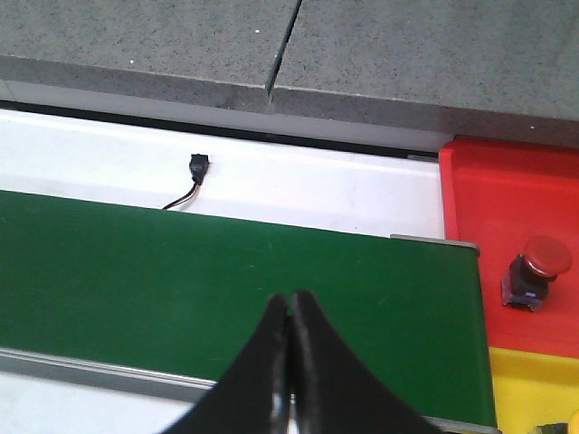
Does the robot need to move its hand up or down, as its camera sees things, to point at the yellow tray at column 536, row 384? Answer in JSON.
=> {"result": "down"}
How far does the camera sit from the red button, in millimeters? Answer in JSON.
=> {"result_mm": 372}
What's the remaining forward stroke to the yellow tray, in millimeters? Answer in JSON.
=> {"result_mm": 197}
State the lateral offset of the yellow tray with respect to the gripper tips. Give it in millimeters. Answer in JSON. Count right as positive.
=> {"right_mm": 206}
Does the red button lie left or right of the jaws? Answer in JSON.
=> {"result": "right"}
